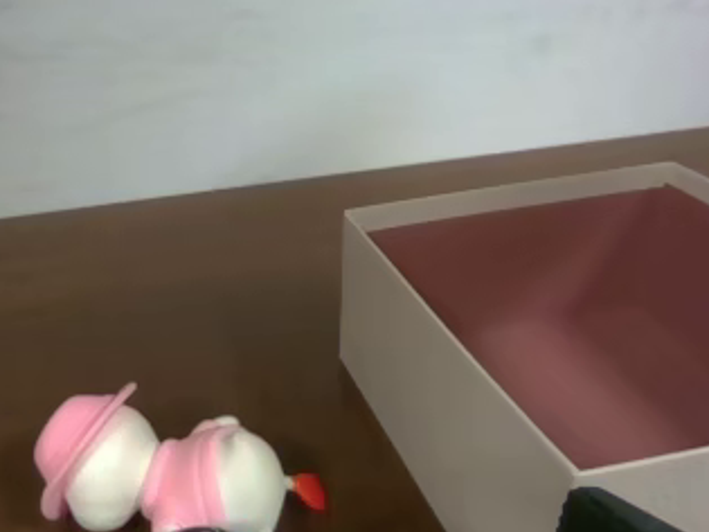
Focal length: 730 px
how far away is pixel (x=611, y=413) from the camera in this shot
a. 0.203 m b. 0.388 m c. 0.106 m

b

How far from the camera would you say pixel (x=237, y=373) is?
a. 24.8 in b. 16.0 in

b

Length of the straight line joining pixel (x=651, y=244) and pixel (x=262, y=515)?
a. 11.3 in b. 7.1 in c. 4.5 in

a

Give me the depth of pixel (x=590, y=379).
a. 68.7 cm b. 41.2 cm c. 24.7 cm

b

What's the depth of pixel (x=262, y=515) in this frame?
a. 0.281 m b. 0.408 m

a

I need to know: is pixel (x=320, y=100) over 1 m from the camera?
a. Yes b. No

b

